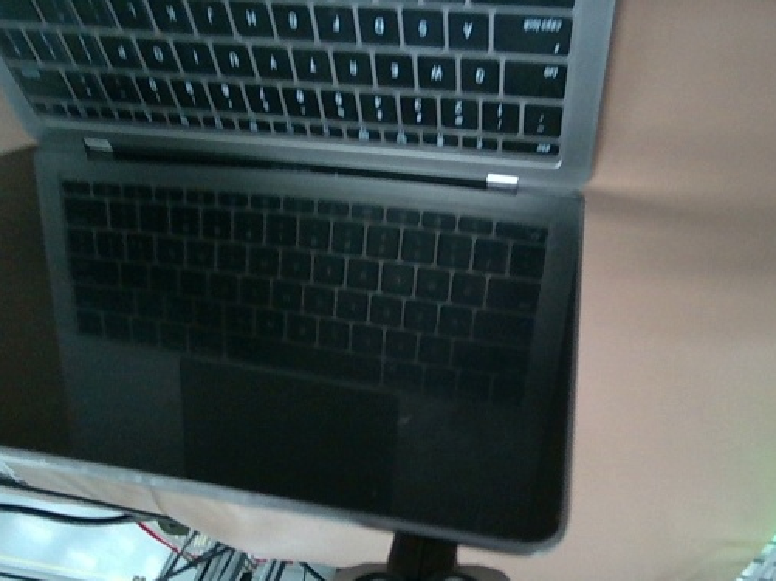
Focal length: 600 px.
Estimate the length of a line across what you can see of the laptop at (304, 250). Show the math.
Physical span ≈ 21.8 cm
Edge pixels: (47, 250), (580, 250)
Span in the image = 580 − 47 = 533 px
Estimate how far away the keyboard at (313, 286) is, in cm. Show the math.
Physical span ≈ 18.5 cm
Edge pixels: (69, 255), (533, 315)
Span in the image = √((533 − 69)² + (315 − 255)²) = 468 px
Depth = focal length × physical span ÷ span in the image = 600 × 18.5 ÷ 468 = 23.7 cm
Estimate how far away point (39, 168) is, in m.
0.303
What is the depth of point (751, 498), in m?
0.472
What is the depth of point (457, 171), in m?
0.293
